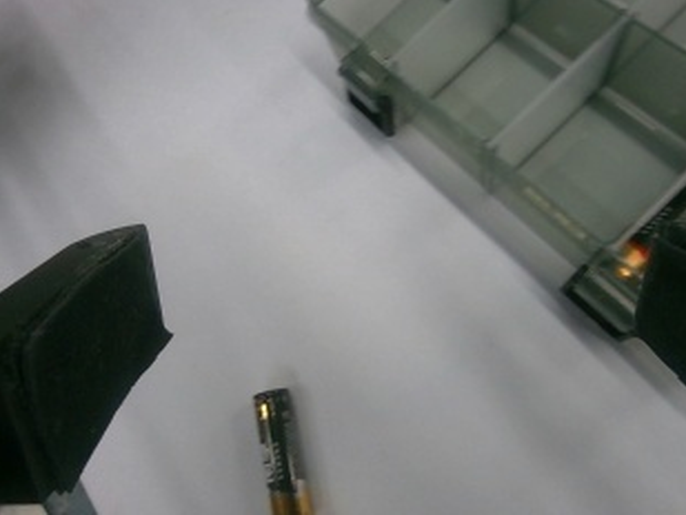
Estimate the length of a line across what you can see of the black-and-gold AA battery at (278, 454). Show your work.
Real span ≈ 1.3 cm
Edges: (264, 457), (299, 450)
Apparent span = √((299 − 264)² + (457 − 450)²) = 36 px
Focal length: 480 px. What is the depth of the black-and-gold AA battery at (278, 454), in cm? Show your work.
Depth = focal length × real span ÷ apparent span = 480 × 1.3 ÷ 36 = 17.3 cm
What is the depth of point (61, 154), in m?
0.249
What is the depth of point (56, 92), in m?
0.261
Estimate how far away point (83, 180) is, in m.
0.242
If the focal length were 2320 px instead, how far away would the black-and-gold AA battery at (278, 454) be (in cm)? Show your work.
Depth = focal length × real span ÷ apparent span = 2320 × 1.3 ÷ 36 = 83.8 cm
